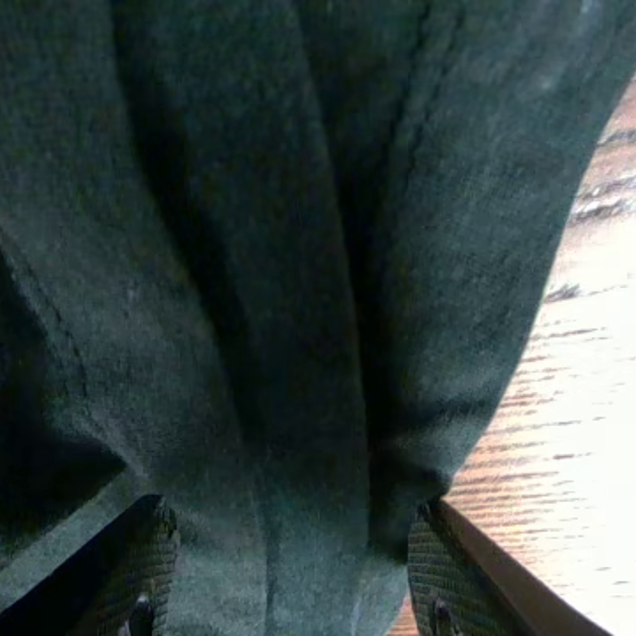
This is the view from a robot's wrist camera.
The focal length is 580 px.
**Question:** Relative to the hand, does the dark grey-green cloth garment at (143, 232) fall on the left or right?
**Answer:** Left.

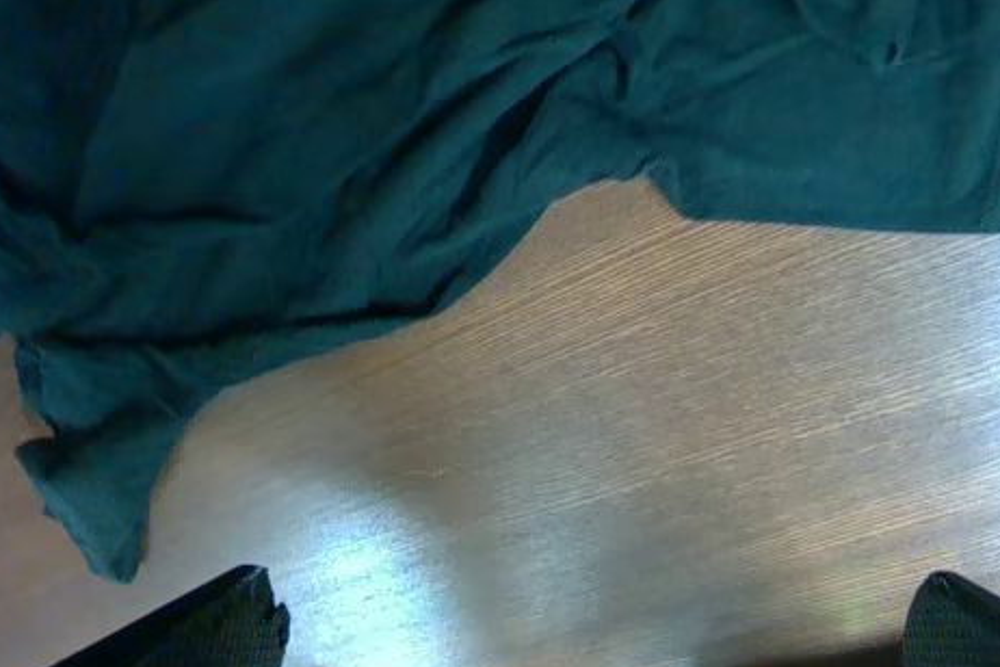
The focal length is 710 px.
**Question:** Relative to the hand, does the dark garment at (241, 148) fall on the left or right?
**Answer:** Left.

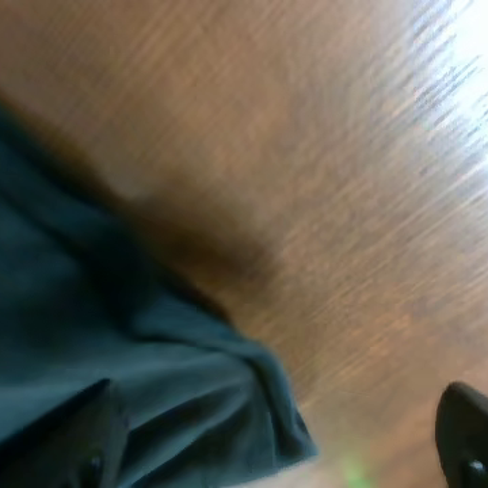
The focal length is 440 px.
**Question:** Relative to the hand, does the dark grey-green cloth garment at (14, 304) fall on the left or right?
**Answer:** Left.

